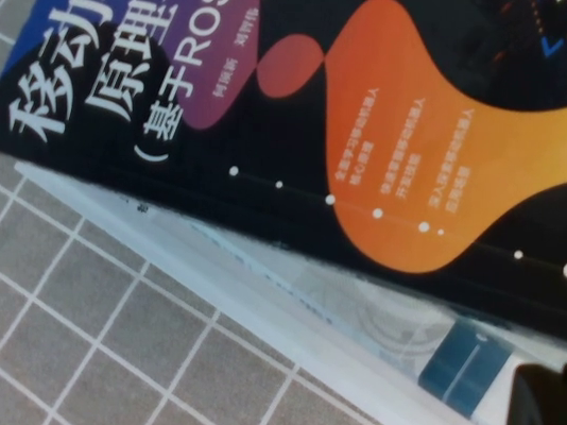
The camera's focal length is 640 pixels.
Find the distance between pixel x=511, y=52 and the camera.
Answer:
21.1 cm
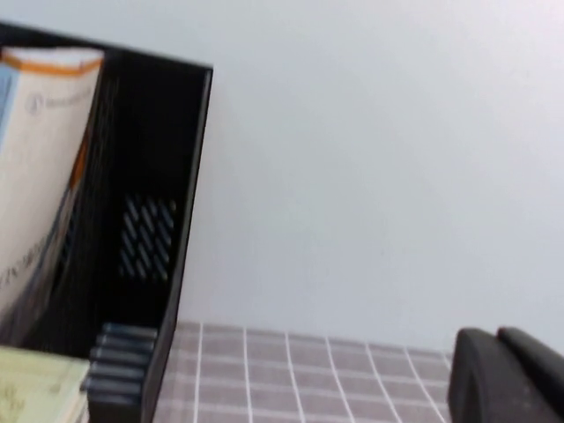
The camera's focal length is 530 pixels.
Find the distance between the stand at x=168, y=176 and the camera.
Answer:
51.0 cm
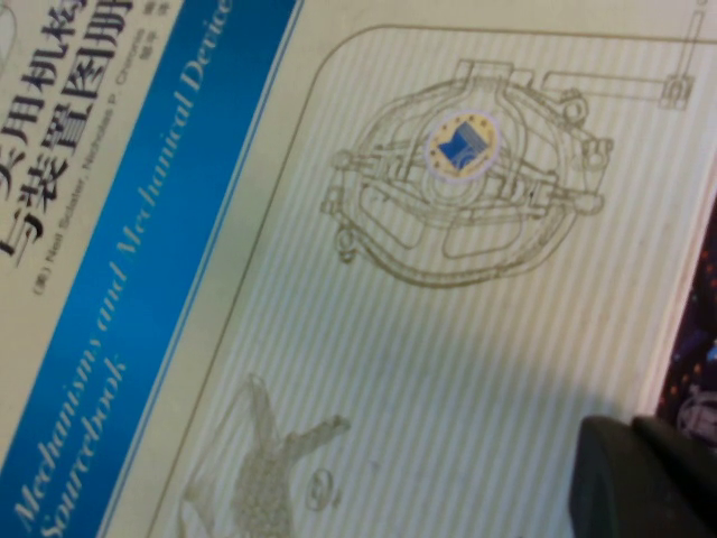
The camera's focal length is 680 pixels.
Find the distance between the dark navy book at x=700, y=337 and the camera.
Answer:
11.9 cm
